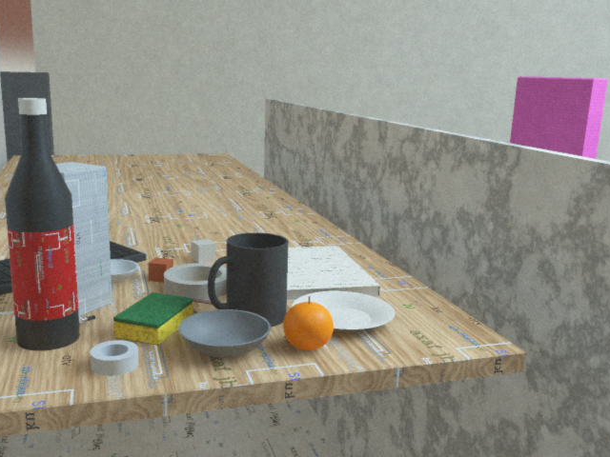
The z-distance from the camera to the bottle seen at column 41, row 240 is 71.3 centimetres.
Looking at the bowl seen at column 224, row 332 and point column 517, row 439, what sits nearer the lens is the bowl seen at column 224, row 332.
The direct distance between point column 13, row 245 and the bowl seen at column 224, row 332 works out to 28.0 centimetres.
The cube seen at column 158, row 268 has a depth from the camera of 99.9 centimetres.
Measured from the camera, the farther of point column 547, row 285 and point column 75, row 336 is point column 547, row 285.
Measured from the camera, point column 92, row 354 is 70.1 centimetres away.
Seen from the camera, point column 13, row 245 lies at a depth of 71.7 centimetres.
